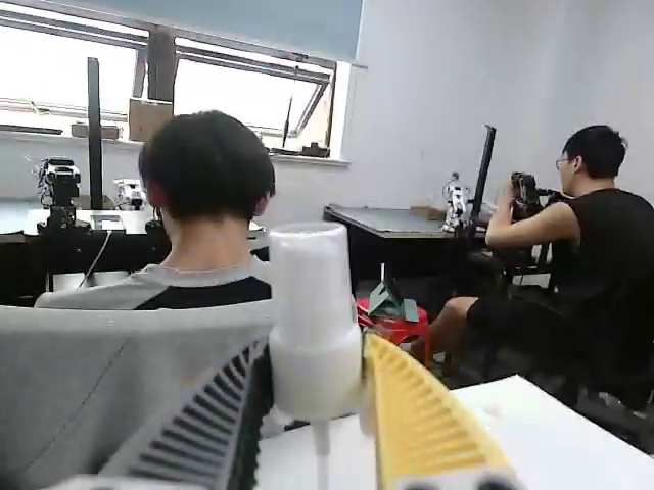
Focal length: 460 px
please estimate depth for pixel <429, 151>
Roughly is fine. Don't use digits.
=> Two hundred sixty-nine centimetres.
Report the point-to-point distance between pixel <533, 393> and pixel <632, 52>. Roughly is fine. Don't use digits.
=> Two hundred forty-six centimetres.
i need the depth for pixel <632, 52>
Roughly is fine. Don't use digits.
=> Two hundred forty-three centimetres.
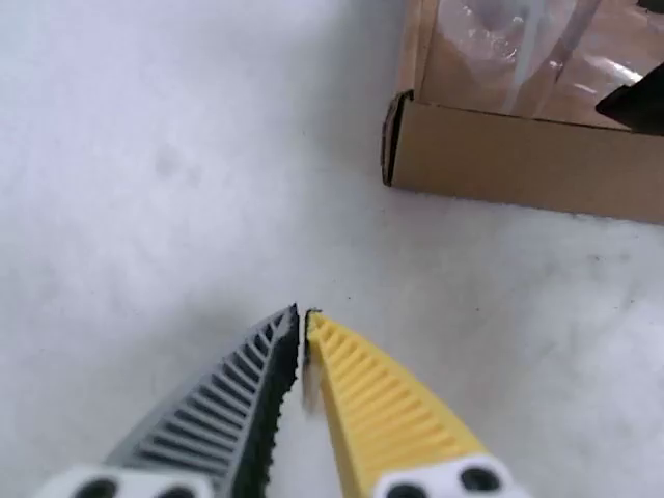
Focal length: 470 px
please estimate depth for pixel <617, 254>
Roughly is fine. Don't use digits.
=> Eighteen centimetres.
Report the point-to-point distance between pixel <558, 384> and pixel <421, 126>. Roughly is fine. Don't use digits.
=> Ten centimetres.
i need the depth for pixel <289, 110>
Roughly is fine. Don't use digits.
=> Twenty-two centimetres.
